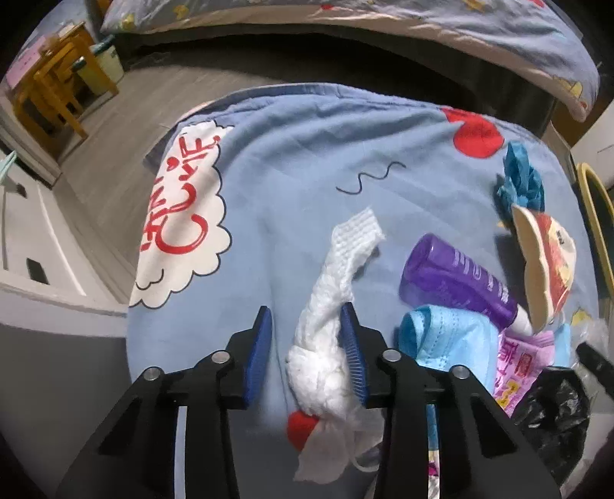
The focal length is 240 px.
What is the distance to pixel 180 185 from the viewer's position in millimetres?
149

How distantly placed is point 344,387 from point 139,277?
138mm

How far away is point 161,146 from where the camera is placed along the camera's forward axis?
0.639ft

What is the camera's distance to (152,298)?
0.412ft

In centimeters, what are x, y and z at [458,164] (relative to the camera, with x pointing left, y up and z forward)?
(-13.1, 7.7, 16.3)

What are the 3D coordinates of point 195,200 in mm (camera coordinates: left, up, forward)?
(73, 35, 139)

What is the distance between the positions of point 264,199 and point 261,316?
0.249 feet

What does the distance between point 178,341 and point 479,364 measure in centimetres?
16.5

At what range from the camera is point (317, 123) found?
0.525 feet

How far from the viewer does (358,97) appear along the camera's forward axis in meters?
0.170

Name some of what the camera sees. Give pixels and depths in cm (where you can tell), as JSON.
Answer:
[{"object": "blue face mask", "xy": [441, 338], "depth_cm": 9.4}, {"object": "purple bottle", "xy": [457, 284], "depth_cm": 11.2}, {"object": "blue printed sheet", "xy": [299, 161], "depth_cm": 15.7}, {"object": "pink wrapper", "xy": [526, 361]}, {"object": "black bag", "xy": [553, 415]}, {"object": "crumpled blue glove", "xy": [520, 180]}]

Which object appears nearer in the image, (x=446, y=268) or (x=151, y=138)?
(x=446, y=268)

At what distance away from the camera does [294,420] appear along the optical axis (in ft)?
0.348

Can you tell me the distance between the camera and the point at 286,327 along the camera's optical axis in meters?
0.126

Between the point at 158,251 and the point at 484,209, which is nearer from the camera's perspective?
the point at 158,251

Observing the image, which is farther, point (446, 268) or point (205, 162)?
point (205, 162)

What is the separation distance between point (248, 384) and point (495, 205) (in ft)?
0.721

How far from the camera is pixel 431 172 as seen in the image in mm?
160
